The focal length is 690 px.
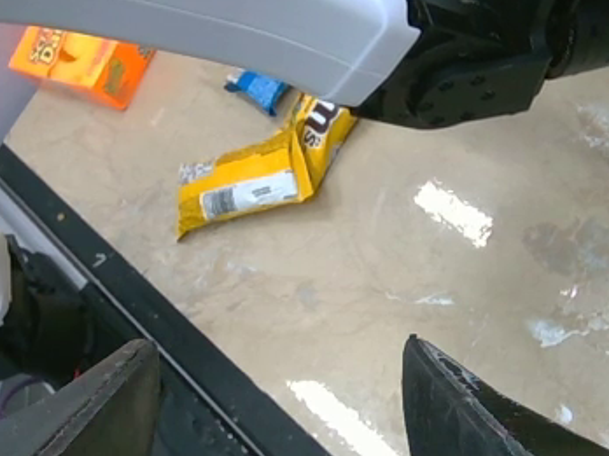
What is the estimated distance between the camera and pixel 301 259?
0.491 meters

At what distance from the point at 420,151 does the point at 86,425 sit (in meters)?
0.406

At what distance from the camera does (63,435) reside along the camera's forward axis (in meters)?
0.088

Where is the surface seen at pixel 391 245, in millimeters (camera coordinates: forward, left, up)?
(463, -57, -12)

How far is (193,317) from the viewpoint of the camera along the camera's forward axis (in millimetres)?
517

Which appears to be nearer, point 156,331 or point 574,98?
point 574,98

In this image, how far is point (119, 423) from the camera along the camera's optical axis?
112 mm

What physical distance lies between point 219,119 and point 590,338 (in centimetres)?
33.2

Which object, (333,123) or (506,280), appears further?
(333,123)

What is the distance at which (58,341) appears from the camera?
0.503m

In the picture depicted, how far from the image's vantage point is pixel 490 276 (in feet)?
1.393

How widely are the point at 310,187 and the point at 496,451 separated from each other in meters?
0.399

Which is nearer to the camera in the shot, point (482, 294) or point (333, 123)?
point (482, 294)

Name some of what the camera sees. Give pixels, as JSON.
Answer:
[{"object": "small blue packet", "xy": [261, 91]}]

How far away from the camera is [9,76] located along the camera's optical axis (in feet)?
2.323

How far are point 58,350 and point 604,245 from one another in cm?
38.1

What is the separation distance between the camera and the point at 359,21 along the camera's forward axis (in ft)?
0.846

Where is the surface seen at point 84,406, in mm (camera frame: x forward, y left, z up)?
(99, 33, -26)
